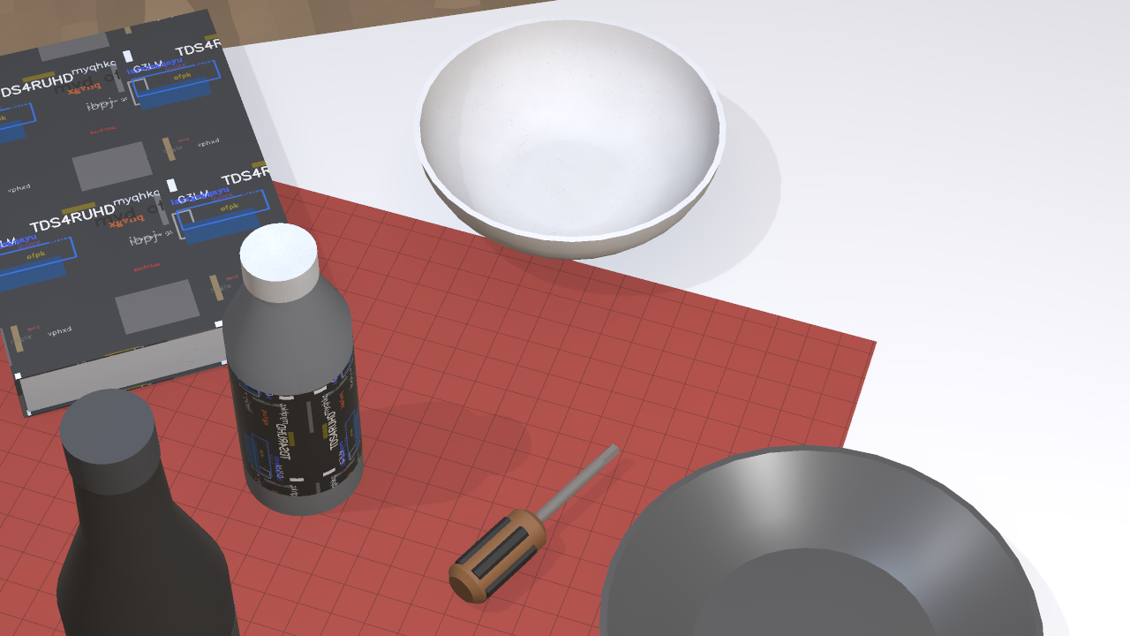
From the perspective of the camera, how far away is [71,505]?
100.4 centimetres

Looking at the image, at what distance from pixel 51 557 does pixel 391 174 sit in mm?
260

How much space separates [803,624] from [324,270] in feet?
0.940

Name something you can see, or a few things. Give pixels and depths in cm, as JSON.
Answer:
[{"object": "bottle", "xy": [293, 376], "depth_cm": 92.7}, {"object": "bowl", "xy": [569, 135], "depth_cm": 114.2}]

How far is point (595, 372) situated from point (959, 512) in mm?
178

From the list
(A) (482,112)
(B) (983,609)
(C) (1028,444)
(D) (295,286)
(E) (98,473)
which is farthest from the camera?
(A) (482,112)

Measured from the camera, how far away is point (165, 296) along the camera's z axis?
1043 millimetres

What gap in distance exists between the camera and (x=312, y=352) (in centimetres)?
92.4

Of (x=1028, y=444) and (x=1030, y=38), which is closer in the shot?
(x=1028, y=444)

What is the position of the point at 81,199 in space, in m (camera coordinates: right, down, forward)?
(-0.223, -0.055, 1.079)

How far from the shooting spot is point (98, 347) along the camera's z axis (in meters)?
1.024

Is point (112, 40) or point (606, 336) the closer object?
point (606, 336)

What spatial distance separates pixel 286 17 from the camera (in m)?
2.086

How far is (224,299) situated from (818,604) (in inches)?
11.65

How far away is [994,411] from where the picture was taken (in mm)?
1045

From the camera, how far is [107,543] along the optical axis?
0.770 meters

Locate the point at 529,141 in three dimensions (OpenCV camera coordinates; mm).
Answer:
(-17, -86, 1139)

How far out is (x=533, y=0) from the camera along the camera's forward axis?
210.5 cm
